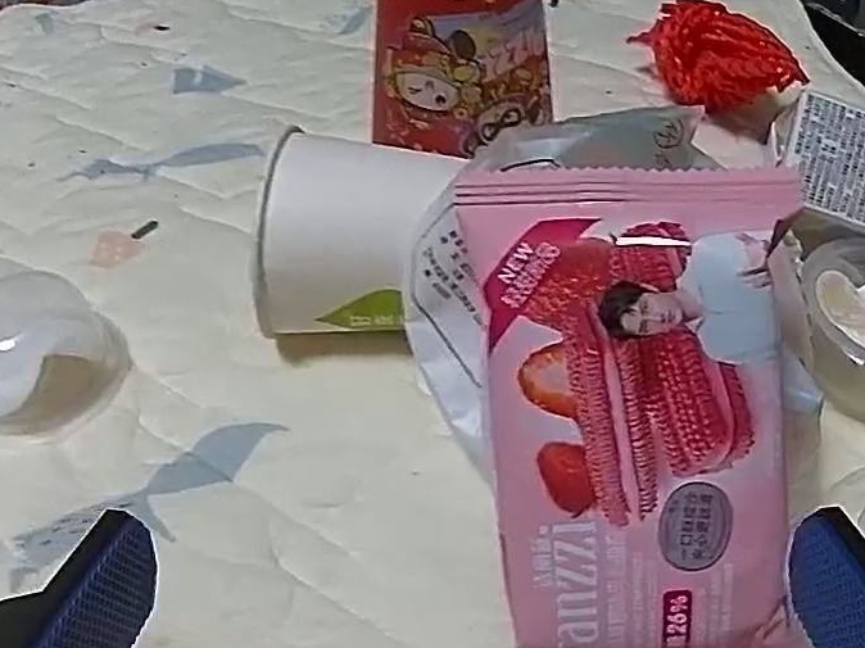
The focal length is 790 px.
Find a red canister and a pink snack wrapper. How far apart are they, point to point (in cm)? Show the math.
Red canister: pixel (463, 73), depth: about 26.3 cm
Pink snack wrapper: pixel (634, 340), depth: about 16.3 cm
Difference in the image plane: about 9.2 cm
Depth difference = 26.3 - 16.3 = 10.0 cm
Straight-line distance = sqrt(difference in the image plane^2 + depth difference^2) = sqrt(9.2^2 + 10.0^2) = 13.6 cm
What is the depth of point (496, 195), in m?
0.18
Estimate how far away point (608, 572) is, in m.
0.17
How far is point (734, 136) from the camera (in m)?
0.37
